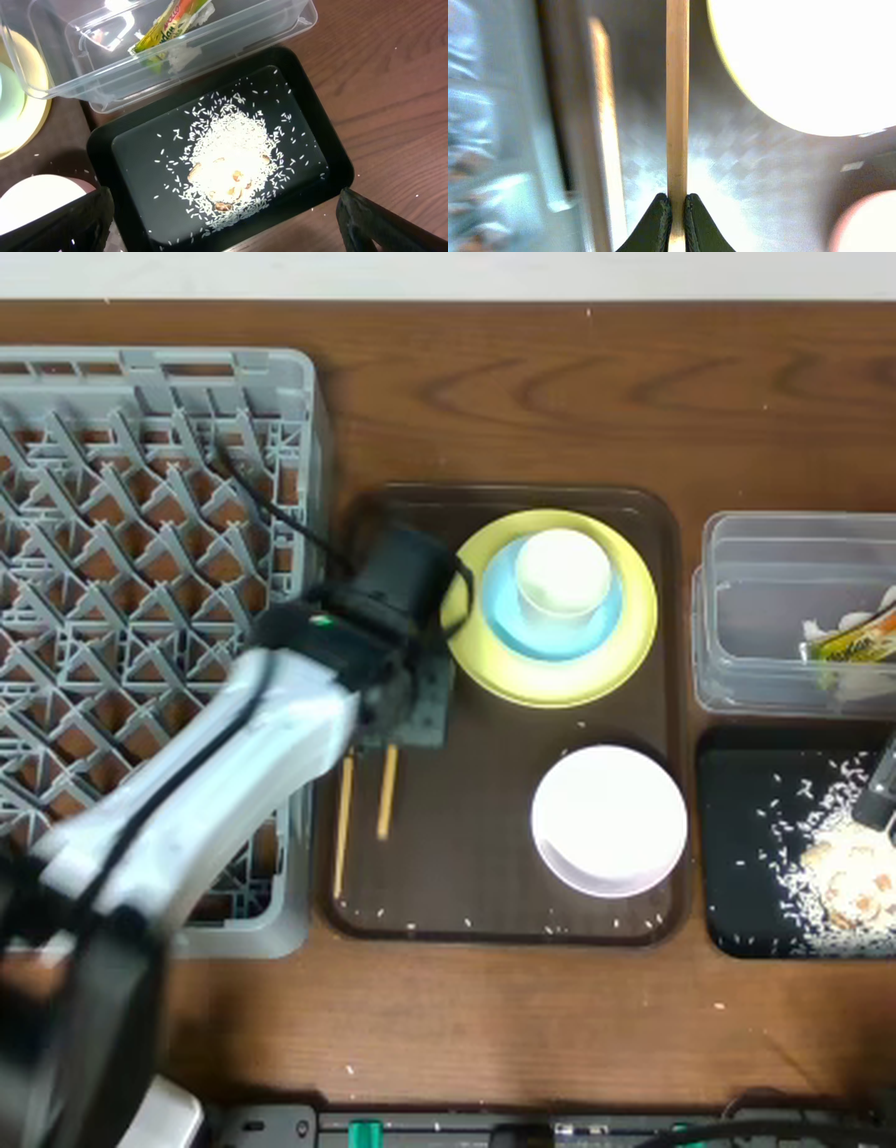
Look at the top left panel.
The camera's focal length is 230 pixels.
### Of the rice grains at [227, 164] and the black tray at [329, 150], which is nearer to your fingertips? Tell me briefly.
The closer one is the rice grains.

